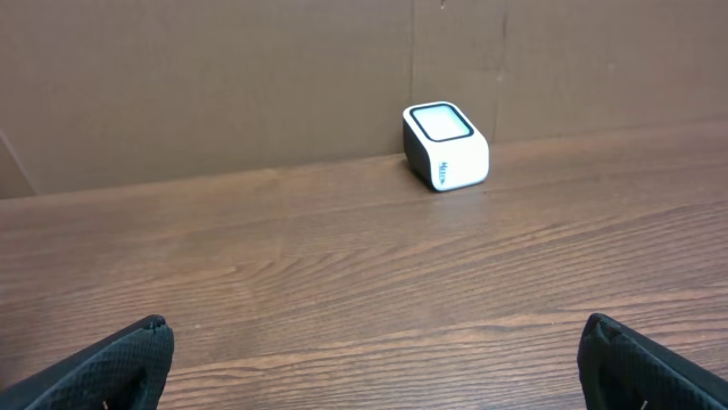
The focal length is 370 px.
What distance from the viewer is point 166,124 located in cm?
58.2

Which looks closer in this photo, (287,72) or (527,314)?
(527,314)

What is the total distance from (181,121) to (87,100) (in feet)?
0.446

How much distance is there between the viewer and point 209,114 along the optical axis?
1.905 feet

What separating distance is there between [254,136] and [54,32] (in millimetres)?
295

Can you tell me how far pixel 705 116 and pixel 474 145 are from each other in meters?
0.510

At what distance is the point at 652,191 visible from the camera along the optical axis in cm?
46.9

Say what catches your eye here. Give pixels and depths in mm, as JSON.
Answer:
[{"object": "brown cardboard backdrop", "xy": [229, 80], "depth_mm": 558}]

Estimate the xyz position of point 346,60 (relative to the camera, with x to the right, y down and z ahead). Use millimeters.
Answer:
(-29, -220, 559)

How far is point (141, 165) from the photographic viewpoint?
611mm

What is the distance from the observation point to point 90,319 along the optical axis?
34.1cm

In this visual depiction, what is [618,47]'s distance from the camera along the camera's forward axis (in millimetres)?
589

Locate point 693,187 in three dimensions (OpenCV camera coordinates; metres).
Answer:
(0.425, -0.024, 0.474)

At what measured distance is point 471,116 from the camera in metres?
0.623

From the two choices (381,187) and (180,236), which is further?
(381,187)

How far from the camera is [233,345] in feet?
0.998

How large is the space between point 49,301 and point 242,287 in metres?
0.196

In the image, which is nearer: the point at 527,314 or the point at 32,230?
the point at 527,314
